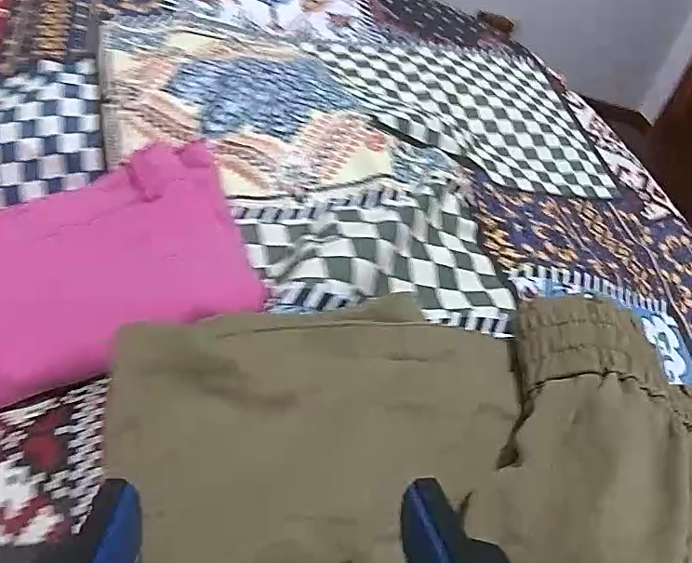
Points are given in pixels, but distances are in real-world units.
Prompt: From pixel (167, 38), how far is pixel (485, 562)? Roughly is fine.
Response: 0.46 metres or so.

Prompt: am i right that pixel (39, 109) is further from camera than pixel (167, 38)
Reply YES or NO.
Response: NO

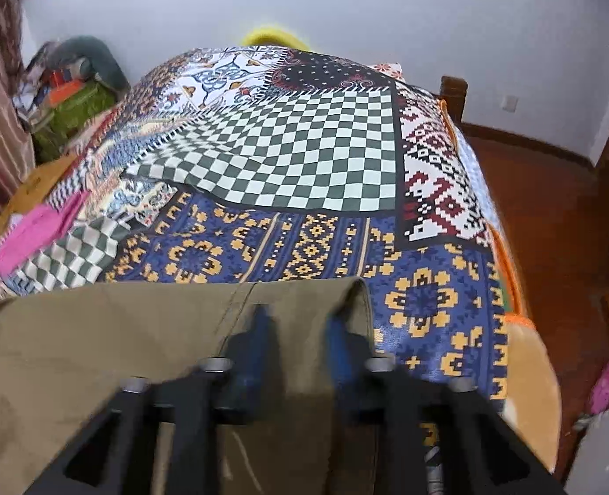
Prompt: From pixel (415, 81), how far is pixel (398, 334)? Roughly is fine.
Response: 1.35 metres or so.

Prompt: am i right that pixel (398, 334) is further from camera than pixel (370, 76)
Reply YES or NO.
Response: NO

